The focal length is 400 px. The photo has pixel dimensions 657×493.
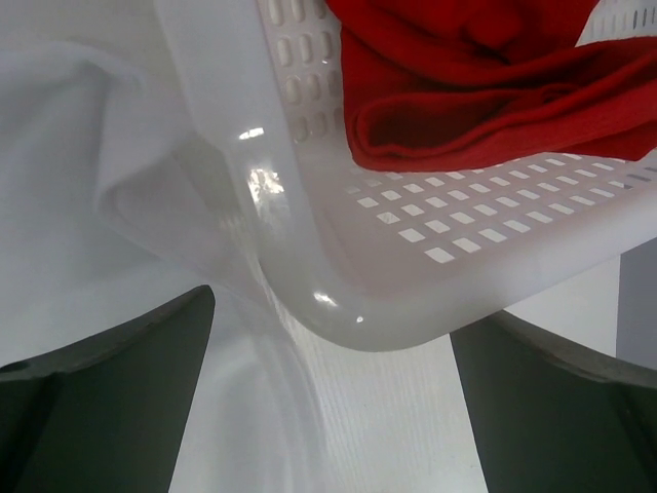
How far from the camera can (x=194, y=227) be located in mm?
186

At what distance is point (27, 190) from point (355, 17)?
151 mm

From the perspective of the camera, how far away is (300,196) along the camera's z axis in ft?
0.306

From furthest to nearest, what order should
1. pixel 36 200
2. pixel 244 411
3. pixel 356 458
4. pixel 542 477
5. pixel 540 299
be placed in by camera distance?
pixel 540 299 > pixel 356 458 > pixel 244 411 > pixel 36 200 > pixel 542 477

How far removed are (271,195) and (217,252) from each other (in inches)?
4.37

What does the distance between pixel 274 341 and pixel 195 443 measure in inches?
2.68

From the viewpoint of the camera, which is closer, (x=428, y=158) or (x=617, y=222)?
(x=617, y=222)

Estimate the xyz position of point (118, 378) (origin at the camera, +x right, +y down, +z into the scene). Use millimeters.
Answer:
(-45, 27, 85)

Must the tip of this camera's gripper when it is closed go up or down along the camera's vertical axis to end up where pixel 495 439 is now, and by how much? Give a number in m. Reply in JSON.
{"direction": "down", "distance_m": 0.033}

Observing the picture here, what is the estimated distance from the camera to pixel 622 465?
0.063m

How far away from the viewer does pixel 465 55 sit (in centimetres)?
18.4

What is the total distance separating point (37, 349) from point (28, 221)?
0.057m

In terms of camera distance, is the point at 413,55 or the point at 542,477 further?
the point at 413,55

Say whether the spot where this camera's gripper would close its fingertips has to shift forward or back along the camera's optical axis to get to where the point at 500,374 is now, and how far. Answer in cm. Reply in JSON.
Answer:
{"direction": "back", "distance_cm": 4.6}

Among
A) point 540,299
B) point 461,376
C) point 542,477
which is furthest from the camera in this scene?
point 540,299

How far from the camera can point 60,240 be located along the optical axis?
0.549 feet

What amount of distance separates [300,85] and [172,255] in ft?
0.313

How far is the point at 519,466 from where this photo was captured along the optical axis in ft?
0.305

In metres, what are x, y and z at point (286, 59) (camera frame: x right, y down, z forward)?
(-0.018, -0.080, 0.165)

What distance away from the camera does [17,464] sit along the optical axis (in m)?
0.062

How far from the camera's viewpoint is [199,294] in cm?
13.8

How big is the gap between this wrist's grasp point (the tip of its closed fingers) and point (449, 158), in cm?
7.8

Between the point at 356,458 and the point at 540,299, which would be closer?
the point at 356,458

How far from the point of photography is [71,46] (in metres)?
0.153

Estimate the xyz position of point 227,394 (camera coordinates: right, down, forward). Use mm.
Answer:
(-54, 76, 212)

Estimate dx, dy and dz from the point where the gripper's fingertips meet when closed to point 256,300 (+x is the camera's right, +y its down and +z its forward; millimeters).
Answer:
(-36, 7, 56)

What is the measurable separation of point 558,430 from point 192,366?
10.3cm
